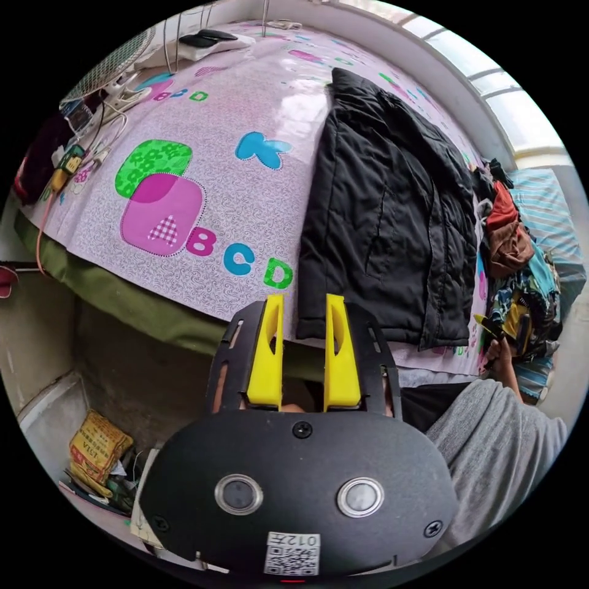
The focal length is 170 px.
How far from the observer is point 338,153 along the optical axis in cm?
20.3

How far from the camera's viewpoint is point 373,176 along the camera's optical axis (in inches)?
8.74

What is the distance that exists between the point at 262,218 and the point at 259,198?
3.1 cm

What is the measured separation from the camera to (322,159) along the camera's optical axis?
204 millimetres

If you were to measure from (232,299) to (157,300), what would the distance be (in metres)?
0.102

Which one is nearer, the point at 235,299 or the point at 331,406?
the point at 331,406

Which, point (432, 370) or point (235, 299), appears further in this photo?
point (432, 370)

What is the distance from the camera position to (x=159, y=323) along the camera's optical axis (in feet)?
0.593

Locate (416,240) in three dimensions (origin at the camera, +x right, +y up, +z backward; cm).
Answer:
(22.7, 10.8, -26.4)

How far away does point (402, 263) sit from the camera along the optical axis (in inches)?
10.50

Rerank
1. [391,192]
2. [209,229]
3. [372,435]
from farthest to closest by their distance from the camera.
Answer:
[391,192]
[209,229]
[372,435]

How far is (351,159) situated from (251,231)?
193mm

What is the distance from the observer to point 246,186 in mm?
202

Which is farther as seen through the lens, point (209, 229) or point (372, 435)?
point (209, 229)

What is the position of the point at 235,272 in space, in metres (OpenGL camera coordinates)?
(-0.073, 0.032, -0.202)

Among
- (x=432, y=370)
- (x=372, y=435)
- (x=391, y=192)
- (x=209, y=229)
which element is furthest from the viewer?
(x=432, y=370)

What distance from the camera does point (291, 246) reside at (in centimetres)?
22.6

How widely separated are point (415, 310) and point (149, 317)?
42.2 centimetres

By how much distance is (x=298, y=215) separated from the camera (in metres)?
0.226

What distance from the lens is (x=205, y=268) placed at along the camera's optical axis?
19.3cm

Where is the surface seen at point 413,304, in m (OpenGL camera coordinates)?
(0.213, -0.011, -0.269)

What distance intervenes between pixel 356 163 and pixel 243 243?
21.3 centimetres

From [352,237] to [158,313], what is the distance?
28.5 centimetres
